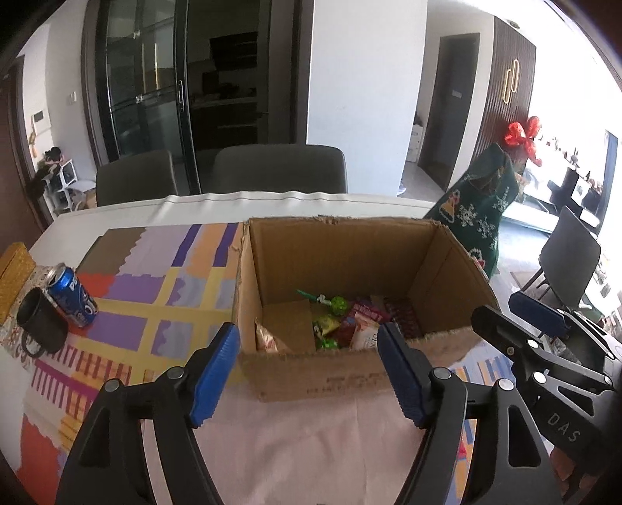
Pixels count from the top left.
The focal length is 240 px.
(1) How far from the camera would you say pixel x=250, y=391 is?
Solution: ~25.2 cm.
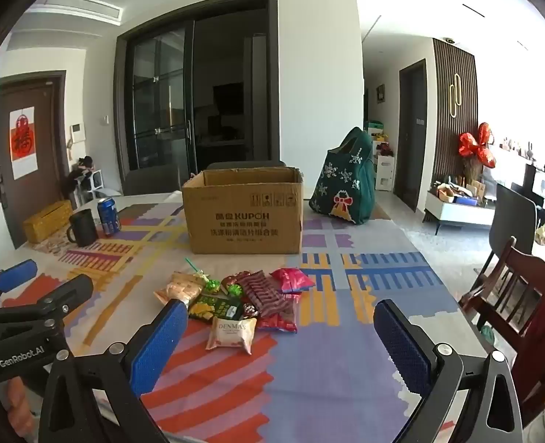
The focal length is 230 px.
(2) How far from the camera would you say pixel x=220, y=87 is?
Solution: ~266.0 cm.
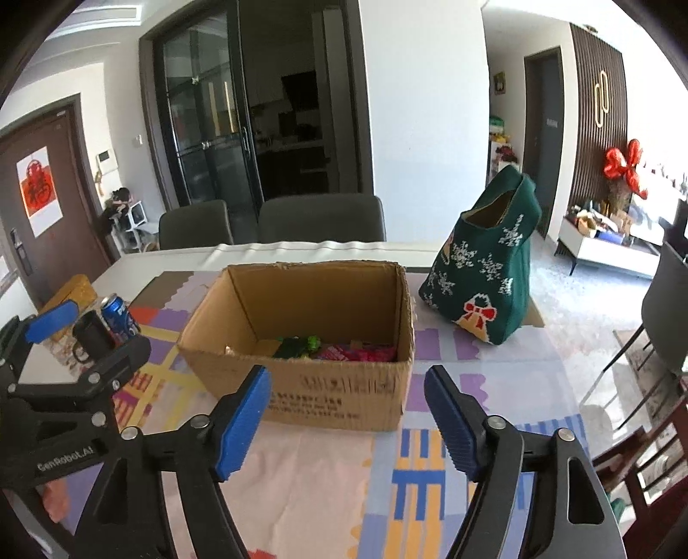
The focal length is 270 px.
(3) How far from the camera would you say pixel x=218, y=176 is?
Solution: ~153.6 cm.
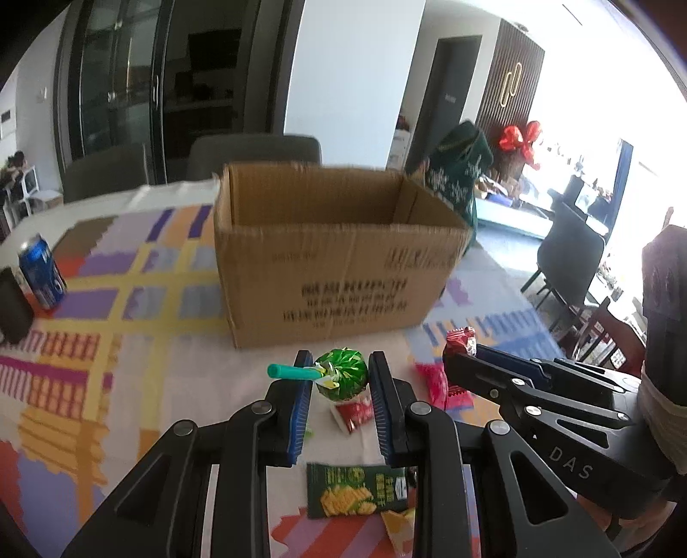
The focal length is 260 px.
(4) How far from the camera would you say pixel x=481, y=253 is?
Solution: ~51.7 cm.
